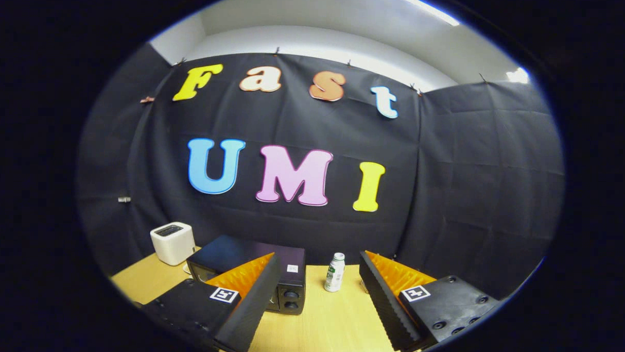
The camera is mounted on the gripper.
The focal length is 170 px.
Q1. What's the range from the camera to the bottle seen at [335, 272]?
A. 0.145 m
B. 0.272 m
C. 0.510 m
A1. C

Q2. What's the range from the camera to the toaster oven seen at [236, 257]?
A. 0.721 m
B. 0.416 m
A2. B

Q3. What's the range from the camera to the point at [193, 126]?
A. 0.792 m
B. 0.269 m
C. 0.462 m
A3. A

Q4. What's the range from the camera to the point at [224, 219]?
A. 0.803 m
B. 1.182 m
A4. A

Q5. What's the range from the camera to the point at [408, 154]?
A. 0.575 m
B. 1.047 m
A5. B

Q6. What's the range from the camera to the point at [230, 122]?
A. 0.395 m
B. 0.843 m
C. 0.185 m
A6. B

